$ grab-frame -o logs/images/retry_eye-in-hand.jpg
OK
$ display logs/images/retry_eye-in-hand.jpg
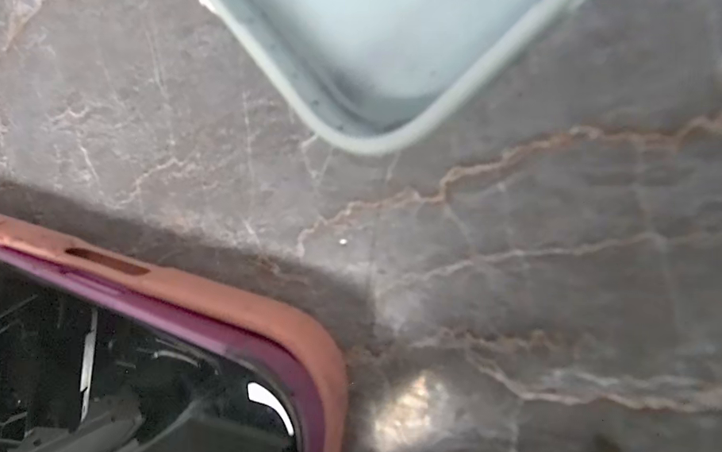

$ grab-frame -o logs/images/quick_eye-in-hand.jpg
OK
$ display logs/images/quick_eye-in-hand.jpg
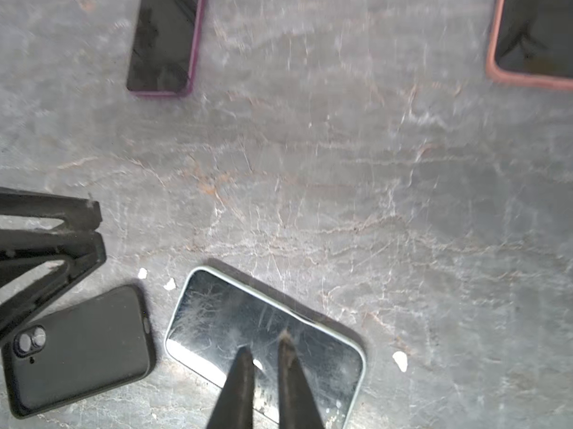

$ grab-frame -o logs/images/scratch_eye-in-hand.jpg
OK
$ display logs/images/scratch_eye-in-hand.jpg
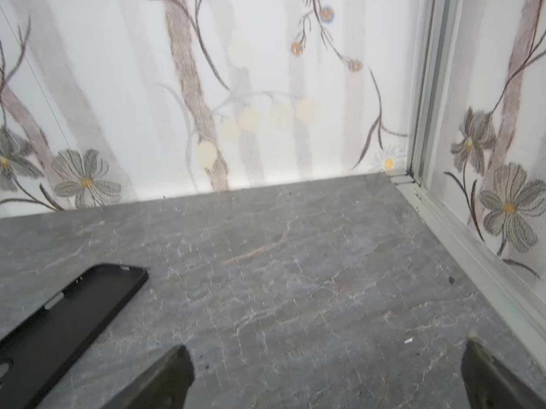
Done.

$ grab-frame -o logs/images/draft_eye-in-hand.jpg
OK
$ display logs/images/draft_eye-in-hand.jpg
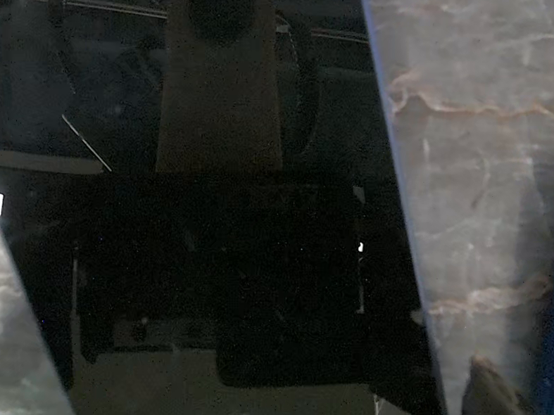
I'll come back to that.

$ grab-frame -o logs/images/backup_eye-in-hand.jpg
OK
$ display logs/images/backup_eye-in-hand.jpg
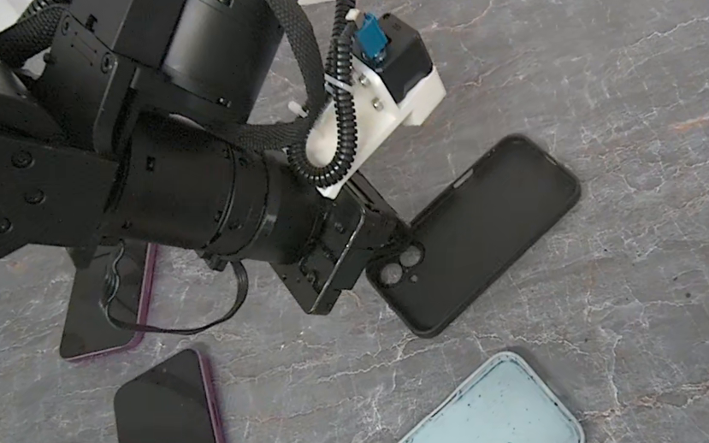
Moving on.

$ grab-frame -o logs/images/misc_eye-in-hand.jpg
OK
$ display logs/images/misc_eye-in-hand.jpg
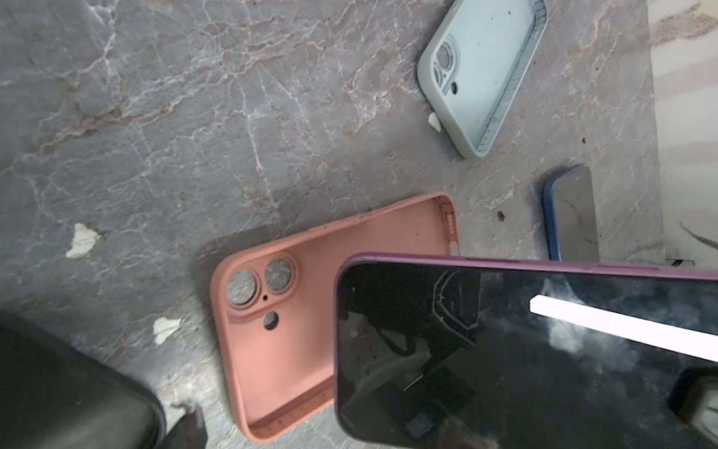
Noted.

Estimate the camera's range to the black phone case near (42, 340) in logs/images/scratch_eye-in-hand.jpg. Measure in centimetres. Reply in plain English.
The black phone case near (42, 340) in logs/images/scratch_eye-in-hand.jpg appears at a camera distance of 30 cm.

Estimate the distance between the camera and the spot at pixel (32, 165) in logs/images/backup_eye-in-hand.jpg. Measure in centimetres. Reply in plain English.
The spot at pixel (32, 165) in logs/images/backup_eye-in-hand.jpg lies at roughly 23 cm from the camera.

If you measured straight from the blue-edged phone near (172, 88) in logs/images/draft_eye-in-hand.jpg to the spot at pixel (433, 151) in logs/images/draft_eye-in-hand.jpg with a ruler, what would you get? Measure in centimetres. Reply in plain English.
The blue-edged phone near (172, 88) in logs/images/draft_eye-in-hand.jpg and the spot at pixel (433, 151) in logs/images/draft_eye-in-hand.jpg sit about 5 cm from each other.

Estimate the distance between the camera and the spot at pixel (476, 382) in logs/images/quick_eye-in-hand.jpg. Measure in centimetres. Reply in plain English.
The camera depth at the spot at pixel (476, 382) in logs/images/quick_eye-in-hand.jpg is 24 cm.

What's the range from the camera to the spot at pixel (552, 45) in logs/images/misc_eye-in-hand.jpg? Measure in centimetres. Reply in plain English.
From the look of it, the spot at pixel (552, 45) in logs/images/misc_eye-in-hand.jpg is 33 cm from the camera.

